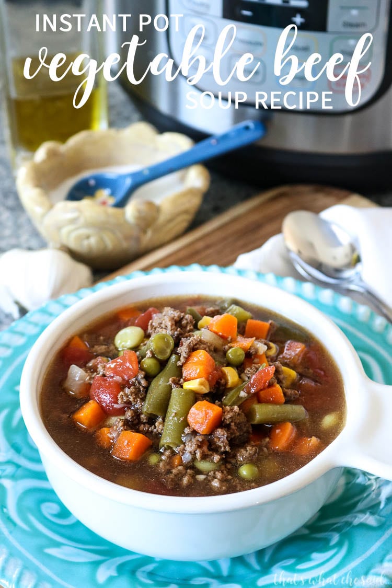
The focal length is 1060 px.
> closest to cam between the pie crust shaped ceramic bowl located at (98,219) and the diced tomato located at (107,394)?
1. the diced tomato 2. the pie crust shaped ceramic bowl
1
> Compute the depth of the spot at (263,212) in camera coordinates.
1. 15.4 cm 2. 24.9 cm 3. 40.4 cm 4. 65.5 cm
4
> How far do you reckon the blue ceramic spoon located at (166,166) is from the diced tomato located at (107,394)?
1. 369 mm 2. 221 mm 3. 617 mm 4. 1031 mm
2
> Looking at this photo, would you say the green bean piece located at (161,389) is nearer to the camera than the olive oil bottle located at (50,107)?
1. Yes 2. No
1
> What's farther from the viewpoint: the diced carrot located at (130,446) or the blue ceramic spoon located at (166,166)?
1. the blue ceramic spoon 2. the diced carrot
1
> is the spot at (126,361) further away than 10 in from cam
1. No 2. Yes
2
